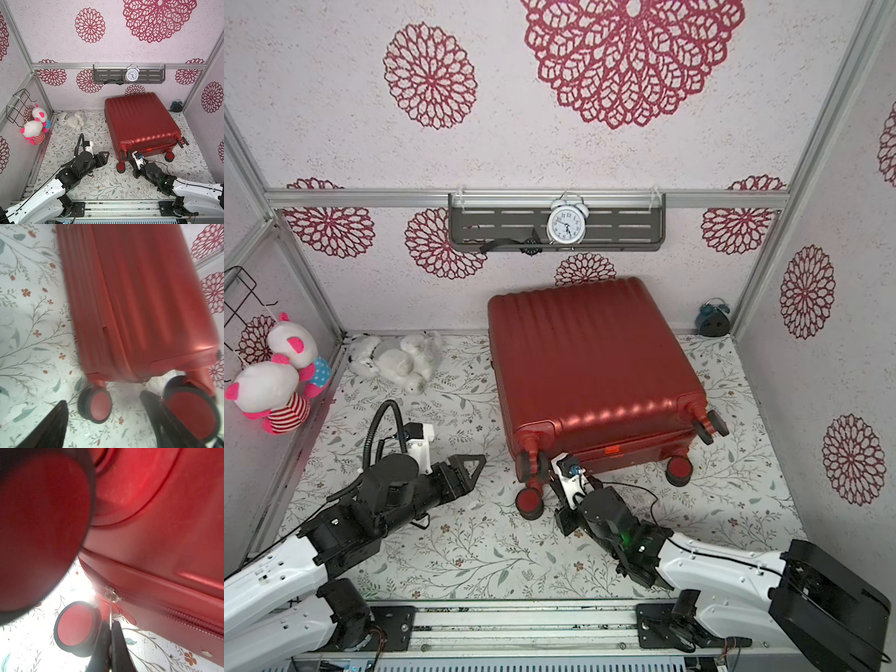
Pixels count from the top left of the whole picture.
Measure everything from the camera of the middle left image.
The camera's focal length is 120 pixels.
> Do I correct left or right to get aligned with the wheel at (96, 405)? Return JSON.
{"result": "left"}
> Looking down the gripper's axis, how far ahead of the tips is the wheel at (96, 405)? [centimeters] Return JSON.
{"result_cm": 8.5}
